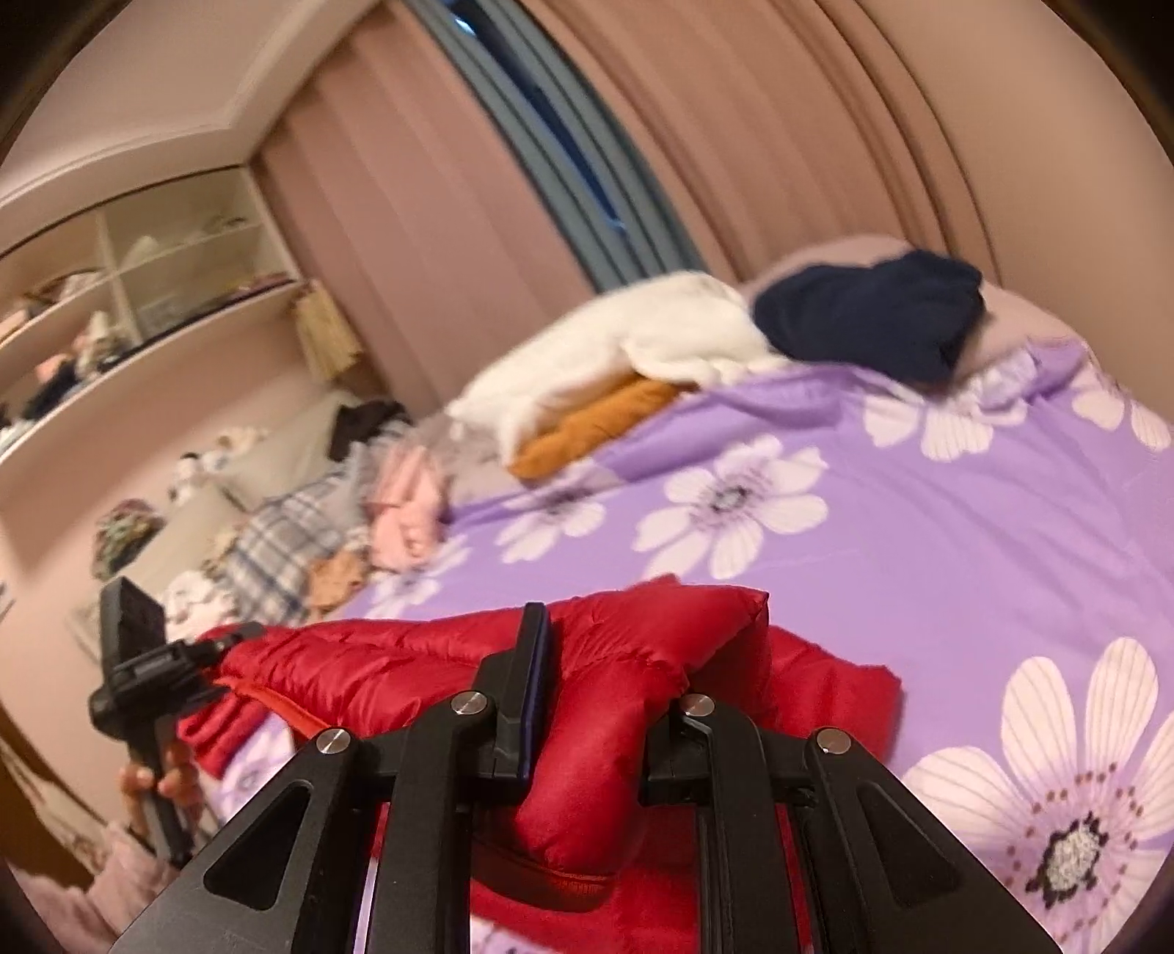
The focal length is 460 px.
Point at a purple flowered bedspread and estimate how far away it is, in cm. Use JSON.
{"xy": [976, 544], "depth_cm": 24.7}
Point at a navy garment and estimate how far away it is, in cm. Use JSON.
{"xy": [902, 316], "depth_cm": 38.1}
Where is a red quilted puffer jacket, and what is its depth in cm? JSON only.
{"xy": [580, 846], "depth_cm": 6.1}
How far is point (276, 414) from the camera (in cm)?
137.4
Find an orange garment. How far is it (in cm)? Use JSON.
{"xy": [617, 412], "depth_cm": 61.5}
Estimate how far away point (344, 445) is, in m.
1.345
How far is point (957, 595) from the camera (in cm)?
23.3
